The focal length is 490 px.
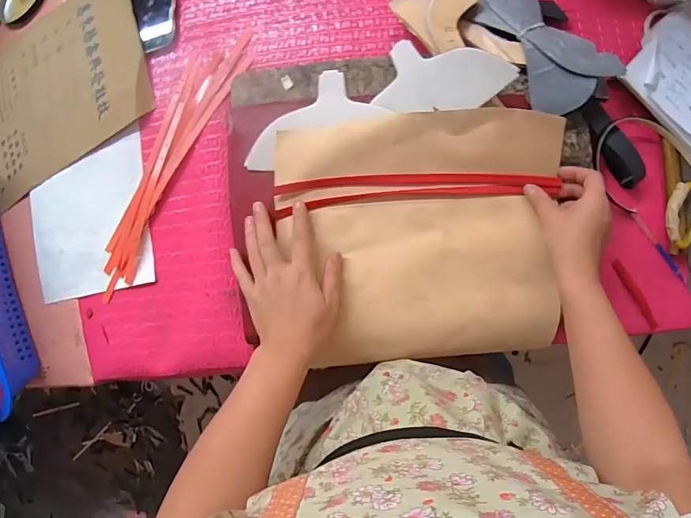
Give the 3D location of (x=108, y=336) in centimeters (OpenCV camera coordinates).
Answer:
(-30.7, 9.3, 56.9)

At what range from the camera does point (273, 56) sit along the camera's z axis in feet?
1.772

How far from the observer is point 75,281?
1.867ft

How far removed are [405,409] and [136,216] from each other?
0.389 metres

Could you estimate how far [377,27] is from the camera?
0.532 m

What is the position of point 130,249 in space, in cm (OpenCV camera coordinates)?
(-26.4, -1.7, 55.7)

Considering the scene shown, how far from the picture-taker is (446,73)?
47.2 cm

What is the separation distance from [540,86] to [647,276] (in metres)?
0.263

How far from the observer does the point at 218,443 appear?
380 millimetres

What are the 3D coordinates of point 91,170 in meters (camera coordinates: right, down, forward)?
(-0.331, -0.122, 0.565)

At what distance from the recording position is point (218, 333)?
548mm

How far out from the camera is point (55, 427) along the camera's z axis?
146.7 centimetres

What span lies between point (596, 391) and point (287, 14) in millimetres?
528

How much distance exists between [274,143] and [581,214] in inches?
12.76

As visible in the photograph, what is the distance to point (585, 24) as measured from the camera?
506 mm

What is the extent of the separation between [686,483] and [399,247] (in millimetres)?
355

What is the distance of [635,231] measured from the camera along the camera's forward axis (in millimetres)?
507
